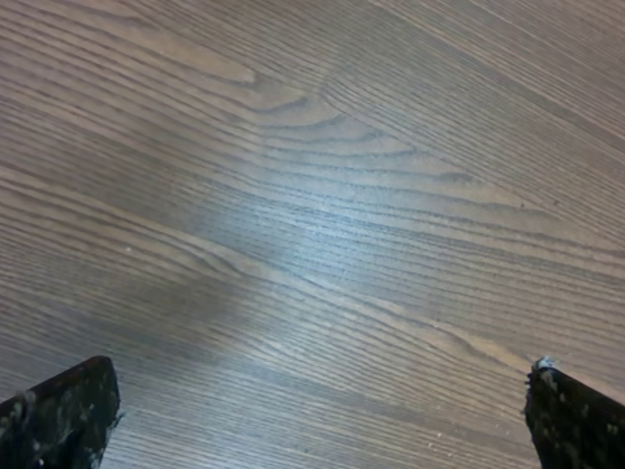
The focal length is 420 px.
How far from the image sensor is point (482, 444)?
1.120ft

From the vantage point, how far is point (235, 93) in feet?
0.977

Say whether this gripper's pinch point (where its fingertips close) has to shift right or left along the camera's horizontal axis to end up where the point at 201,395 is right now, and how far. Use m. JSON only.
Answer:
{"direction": "left", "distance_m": 0.079}

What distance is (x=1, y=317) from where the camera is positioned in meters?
0.267

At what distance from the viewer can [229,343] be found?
29.7 cm

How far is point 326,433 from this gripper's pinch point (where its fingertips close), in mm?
245

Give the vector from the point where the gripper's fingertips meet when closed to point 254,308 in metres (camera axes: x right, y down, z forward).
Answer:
(-0.043, 0.018, 0.205)

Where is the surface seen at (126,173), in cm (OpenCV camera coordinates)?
(-12.2, -4.0, 28.3)

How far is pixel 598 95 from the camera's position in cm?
36.8

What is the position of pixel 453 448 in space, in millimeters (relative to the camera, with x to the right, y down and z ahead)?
(115, 173, 336)

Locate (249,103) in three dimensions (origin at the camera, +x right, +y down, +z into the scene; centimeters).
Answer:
(-4.4, -9.2, 30.0)

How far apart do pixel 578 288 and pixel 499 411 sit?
0.129 m

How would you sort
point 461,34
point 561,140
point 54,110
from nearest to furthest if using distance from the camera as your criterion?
1. point 54,110
2. point 461,34
3. point 561,140

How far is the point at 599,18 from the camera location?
0.368 m

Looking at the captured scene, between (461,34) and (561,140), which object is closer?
(461,34)

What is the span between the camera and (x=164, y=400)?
28.8 cm

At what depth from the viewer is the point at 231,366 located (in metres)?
0.297

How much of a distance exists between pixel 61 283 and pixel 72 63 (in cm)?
14.1

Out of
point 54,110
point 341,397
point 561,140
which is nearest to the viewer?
point 54,110

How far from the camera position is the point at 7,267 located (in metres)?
0.267

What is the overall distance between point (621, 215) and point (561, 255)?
0.251 ft

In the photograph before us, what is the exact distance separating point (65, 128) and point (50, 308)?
115mm

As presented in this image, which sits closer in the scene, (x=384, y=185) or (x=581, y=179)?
(x=384, y=185)

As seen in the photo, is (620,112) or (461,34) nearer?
(461,34)

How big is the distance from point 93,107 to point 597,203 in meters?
0.411

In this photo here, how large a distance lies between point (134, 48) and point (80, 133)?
67 mm

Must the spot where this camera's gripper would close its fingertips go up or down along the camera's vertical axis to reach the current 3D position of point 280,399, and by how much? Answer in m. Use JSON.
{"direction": "down", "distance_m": 0.085}
